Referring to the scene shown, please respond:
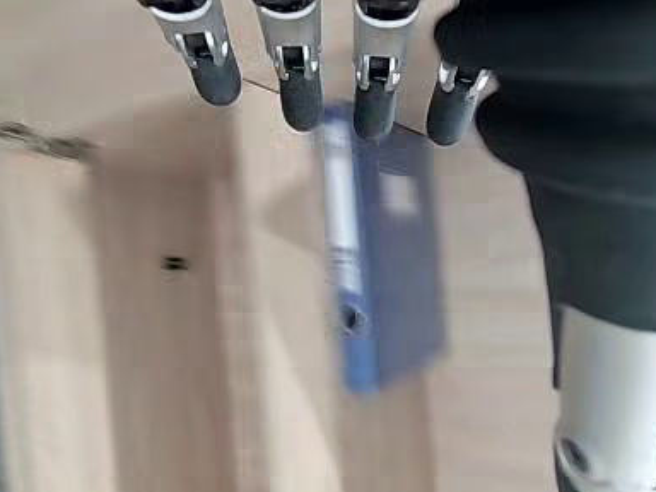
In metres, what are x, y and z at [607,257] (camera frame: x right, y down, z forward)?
(0.029, 0.001, 0.055)

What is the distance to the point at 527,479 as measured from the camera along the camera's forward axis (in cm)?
59.2

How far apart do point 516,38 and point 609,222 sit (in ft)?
0.066

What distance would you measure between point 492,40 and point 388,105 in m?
0.128

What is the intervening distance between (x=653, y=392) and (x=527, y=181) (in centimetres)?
2.7

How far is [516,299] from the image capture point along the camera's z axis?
598 millimetres

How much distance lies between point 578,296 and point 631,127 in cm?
2.1

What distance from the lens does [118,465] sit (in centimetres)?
54.2

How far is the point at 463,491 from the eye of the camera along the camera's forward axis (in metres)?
0.631

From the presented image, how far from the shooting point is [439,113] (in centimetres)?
16.8

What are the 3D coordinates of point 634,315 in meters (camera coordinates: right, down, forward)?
(0.032, 0.007, 0.055)

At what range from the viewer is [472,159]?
622 mm

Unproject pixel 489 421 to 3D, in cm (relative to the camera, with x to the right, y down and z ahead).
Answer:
(18.8, 20.4, 61.5)

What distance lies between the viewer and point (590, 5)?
45 mm

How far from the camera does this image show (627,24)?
0.142ft

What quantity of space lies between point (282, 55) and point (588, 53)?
0.118m

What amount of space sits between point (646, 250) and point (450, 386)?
2.055 ft

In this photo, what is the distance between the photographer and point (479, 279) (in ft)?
2.052
